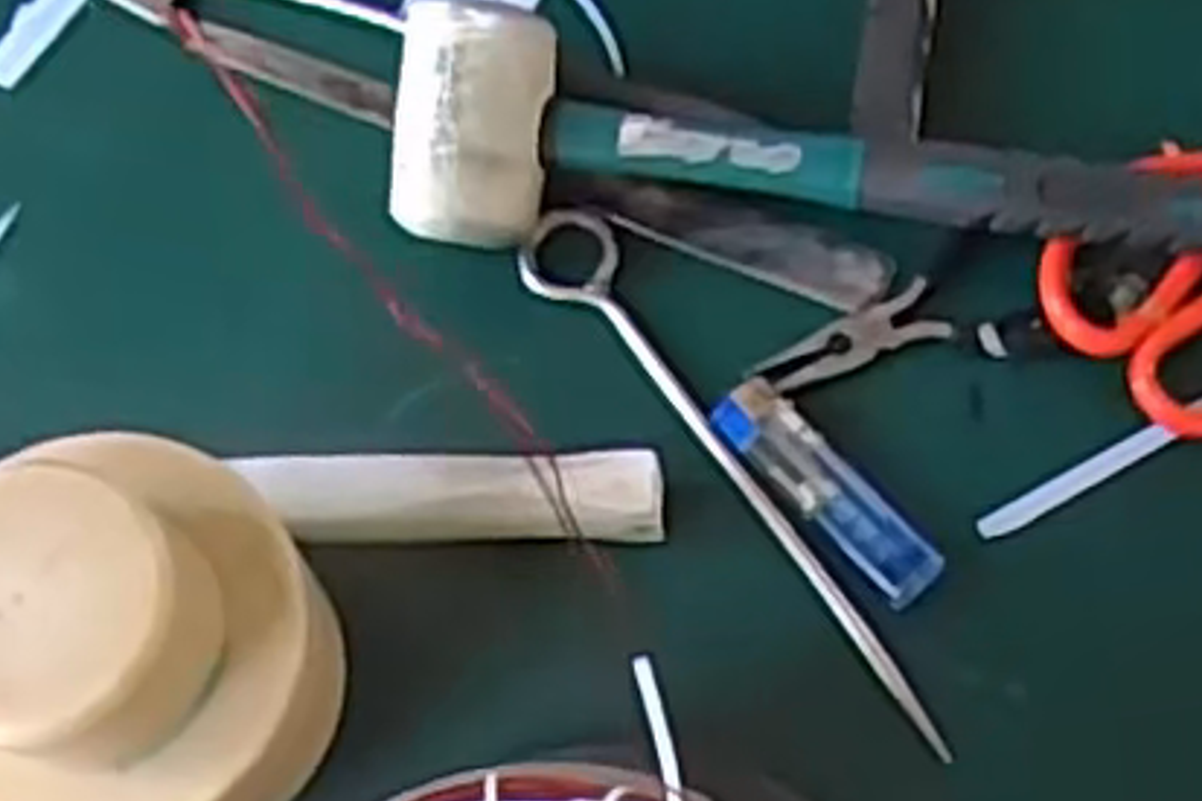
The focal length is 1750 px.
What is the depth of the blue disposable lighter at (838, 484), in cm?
54.9
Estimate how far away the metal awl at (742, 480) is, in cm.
55.4
